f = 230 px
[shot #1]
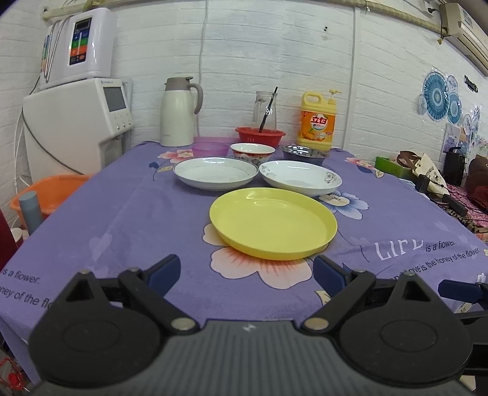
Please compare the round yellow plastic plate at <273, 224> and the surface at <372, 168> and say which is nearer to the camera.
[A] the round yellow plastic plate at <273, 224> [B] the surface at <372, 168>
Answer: A
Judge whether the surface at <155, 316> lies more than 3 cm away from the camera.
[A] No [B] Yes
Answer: B
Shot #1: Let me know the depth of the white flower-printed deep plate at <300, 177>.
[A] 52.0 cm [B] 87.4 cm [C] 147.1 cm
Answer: A
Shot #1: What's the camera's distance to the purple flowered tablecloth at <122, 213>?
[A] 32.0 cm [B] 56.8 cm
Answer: A
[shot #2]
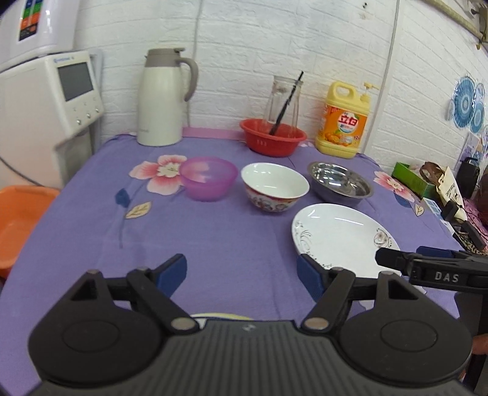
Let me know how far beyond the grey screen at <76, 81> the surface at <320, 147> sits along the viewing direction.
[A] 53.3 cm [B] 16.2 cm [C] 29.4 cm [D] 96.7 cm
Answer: C
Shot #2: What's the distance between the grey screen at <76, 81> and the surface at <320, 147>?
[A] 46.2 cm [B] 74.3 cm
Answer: B
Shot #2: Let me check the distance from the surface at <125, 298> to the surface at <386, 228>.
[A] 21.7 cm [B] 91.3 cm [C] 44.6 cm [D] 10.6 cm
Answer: C
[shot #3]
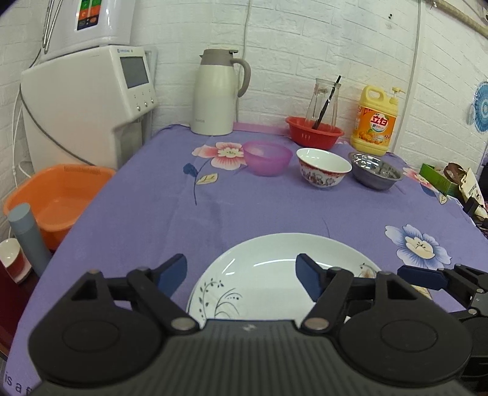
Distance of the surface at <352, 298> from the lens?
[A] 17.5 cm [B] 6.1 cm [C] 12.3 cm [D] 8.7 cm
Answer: D
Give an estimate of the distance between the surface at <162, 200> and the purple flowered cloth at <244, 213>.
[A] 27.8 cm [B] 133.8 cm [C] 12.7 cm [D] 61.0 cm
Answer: C
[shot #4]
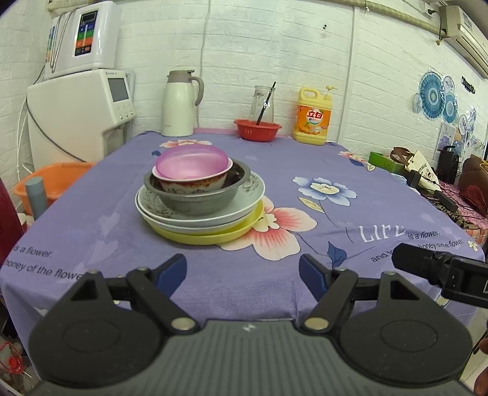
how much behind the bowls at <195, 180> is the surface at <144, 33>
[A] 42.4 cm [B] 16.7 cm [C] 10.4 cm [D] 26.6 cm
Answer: A
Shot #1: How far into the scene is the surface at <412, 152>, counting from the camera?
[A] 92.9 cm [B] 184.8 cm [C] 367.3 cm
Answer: A
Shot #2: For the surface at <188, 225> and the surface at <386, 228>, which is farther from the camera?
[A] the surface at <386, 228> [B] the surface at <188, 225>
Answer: A
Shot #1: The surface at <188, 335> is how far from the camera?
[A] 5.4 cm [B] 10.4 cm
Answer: A
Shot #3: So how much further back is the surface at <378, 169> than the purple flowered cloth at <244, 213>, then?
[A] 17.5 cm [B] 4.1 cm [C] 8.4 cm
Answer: A
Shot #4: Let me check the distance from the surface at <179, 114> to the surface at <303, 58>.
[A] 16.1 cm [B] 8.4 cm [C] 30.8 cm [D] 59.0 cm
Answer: D
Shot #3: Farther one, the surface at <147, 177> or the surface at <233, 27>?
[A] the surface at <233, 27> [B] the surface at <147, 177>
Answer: A
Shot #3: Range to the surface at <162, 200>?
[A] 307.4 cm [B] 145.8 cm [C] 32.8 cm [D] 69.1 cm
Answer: C
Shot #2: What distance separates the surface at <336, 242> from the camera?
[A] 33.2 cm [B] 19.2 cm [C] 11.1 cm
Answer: A
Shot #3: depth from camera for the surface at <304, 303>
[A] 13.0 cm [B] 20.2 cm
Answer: B
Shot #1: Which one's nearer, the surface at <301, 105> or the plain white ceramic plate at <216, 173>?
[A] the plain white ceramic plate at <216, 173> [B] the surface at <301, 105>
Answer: A
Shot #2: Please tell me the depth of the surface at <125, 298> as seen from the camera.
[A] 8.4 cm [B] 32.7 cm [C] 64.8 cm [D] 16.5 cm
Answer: A
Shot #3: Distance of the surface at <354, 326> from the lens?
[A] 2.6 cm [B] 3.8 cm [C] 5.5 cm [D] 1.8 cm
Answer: C
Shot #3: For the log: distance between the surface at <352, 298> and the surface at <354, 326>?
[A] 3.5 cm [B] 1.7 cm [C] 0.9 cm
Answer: A
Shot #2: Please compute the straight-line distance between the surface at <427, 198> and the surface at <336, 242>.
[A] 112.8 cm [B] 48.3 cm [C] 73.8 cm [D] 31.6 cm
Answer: C
